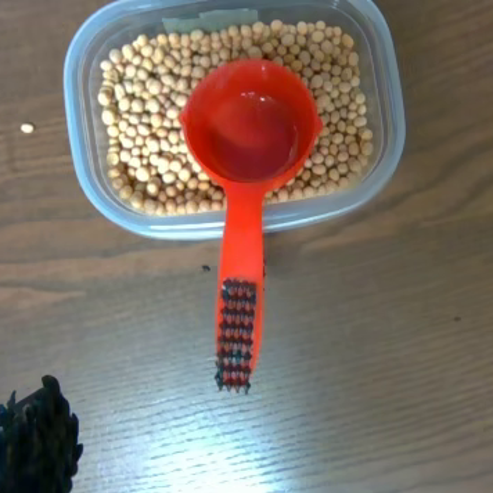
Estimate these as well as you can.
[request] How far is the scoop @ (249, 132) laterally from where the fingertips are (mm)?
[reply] 16 millimeters left
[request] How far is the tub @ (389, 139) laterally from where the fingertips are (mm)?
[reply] 53 millimeters right
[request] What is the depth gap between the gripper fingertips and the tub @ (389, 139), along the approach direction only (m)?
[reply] Roughly 0.152 meters
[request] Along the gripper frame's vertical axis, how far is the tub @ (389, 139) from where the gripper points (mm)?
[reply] 28 millimeters up
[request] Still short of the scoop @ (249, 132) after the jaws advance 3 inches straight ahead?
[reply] Yep
